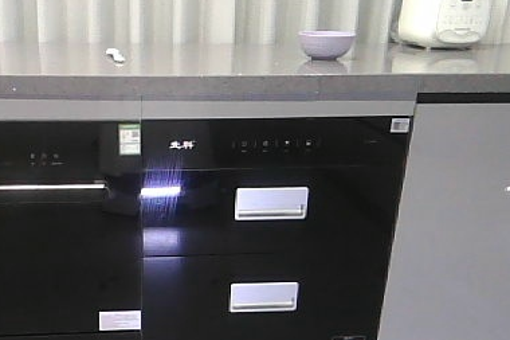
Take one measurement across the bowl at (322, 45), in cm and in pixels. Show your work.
Physical size ≈ 10.8 cm
Edge pixels: (302, 45), (350, 45)
Size in pixels = 350 - 302 = 48 px
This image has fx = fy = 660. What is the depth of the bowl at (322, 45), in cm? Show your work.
Depth = focal length × physical size / size in pixels = 660 × 10.8 / 48 = 148.5 cm
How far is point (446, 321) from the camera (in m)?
1.647
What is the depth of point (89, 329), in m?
1.560
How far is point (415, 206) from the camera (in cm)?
150.7
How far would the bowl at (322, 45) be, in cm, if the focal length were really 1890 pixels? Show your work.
Depth = focal length × physical size / size in pixels = 1890 × 10.8 / 48 = 425.2 cm
